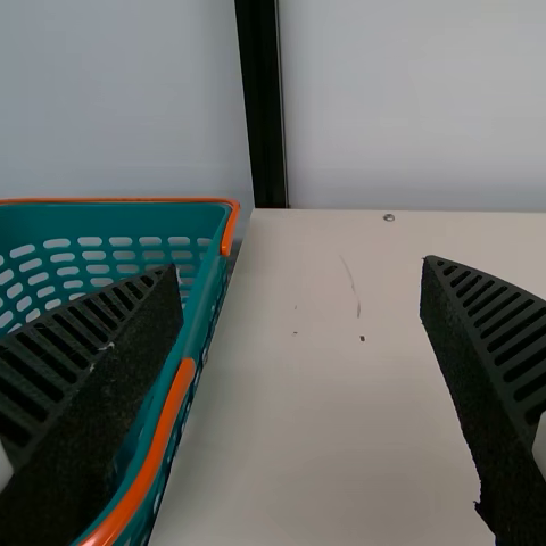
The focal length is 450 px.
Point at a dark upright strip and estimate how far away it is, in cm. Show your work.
Position in the image: (263, 115)
Opposite edges: (245, 104), (282, 102)
Span in pixels = sqrt((282 - 245)^2 + (104 - 102)^2) = 37 px
Physical span: about 4.2 cm
Distance = focal length * physical span / span in pixels = 450 * 4.2 / 37 = 51.1 cm
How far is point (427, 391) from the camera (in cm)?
35.6
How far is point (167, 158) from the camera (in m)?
0.57
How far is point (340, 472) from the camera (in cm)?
30.4
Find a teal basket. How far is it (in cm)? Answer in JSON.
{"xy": [163, 427], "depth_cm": 25.0}
